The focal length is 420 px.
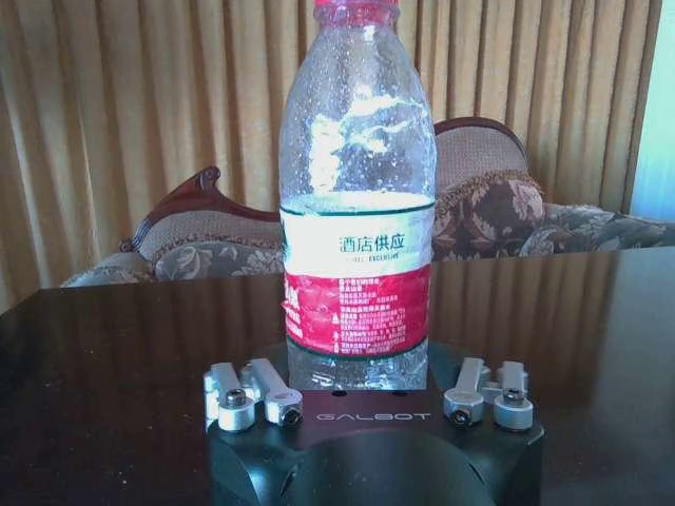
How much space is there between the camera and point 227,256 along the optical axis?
136.0cm

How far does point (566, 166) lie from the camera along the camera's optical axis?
8.299 ft

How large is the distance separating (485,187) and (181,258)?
1087mm

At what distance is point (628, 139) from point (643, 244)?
1866 millimetres

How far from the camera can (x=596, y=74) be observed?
241.7 cm

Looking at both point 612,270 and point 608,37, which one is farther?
point 608,37

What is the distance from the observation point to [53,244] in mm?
1972

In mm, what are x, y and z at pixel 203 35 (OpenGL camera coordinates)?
(-629, 1037, -1910)

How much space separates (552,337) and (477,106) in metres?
2.309

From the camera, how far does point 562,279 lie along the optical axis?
0.443 meters

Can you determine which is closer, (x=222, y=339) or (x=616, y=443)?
(x=616, y=443)

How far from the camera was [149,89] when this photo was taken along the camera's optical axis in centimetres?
191.8

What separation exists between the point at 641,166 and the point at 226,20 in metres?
2.170

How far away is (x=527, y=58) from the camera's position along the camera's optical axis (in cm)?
230.6

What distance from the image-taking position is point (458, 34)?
7.232 ft

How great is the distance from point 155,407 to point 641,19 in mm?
3135

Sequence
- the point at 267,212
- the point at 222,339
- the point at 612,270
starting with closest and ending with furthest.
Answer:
1. the point at 222,339
2. the point at 612,270
3. the point at 267,212

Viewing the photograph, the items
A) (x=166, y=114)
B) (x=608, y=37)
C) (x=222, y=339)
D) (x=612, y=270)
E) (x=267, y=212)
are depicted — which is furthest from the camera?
(x=608, y=37)

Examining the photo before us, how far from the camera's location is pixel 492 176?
5.033 ft

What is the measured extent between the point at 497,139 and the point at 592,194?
123.9 cm

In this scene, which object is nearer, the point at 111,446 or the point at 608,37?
the point at 111,446

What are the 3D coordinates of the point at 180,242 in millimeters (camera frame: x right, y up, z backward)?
(-517, 52, -1357)

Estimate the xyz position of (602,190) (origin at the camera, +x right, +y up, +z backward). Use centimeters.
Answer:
(164.5, 42.7, -256.8)
